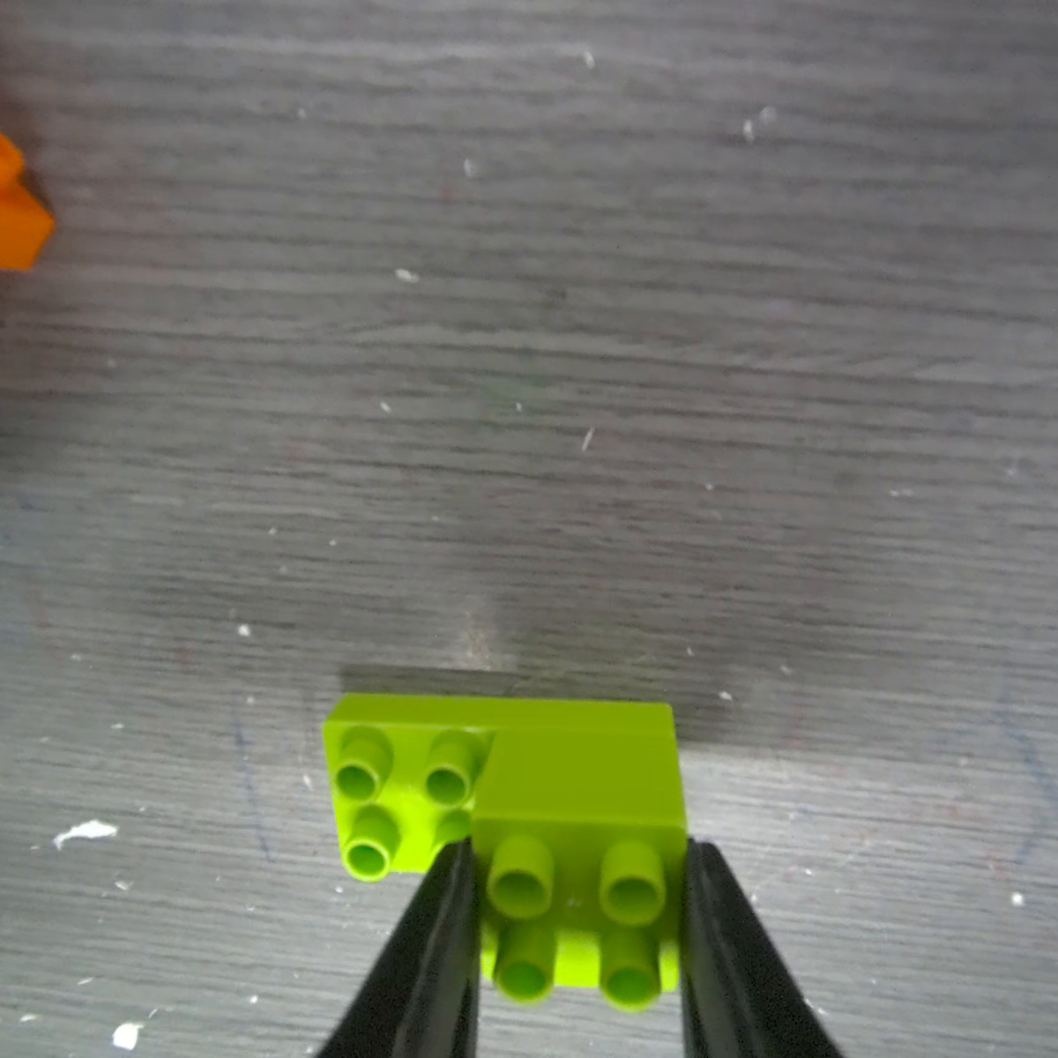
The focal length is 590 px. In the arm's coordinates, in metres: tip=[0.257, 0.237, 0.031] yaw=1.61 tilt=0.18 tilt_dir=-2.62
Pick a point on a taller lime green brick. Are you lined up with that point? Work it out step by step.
Taller lime green brick: at (583, 799)
Going straight down, the gripper lands at: (603, 870)
Gap right in the image ≈ -0.003 m
Gap up in the image ≈ 0.015 m
Image right, in the arm's axes = (cos(yaw), sin(yaw)) = (cos(1.61), sin(1.61)) = (-0.039, 0.999)
Image up, in the arm's axes = (-sin(yaw), cos(yaw)) = (-0.999, -0.039)
Move = gap right × image right + gap up × image up = -0.003 × (-0.039, 0.999) + 0.015 × (-0.999, -0.039) = (-0.015, -0.004) m
New position = tip + move = (0.257, 0.237) + (-0.015, -0.004) = (0.242, 0.233) m
Length of the move = √((-0.015)² + (-0.004)²) = 0.016 m
Lined up (within 0.02 m)? 0.016 < 0.02, so yes
